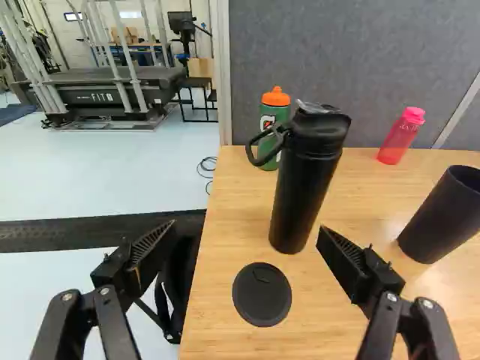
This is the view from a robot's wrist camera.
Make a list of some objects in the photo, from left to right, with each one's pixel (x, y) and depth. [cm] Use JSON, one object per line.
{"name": "treadmill", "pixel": [91, 97], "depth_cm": 216.1}
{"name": "cardboard box", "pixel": [130, 34], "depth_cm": 387.1}
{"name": "black bag", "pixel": [175, 280], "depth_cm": 60.7}
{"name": "black monitor", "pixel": [178, 21], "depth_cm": 377.4}
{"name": "cardboard box", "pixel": [197, 67], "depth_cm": 385.2}
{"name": "black round lid", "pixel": [262, 294], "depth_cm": 27.3}
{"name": "green bottle", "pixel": [275, 105], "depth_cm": 41.7}
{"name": "black water bottle", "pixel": [310, 145], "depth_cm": 19.3}
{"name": "black round lid", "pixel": [310, 133], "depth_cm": 18.8}
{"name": "pink bottle", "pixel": [402, 133], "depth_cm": 51.9}

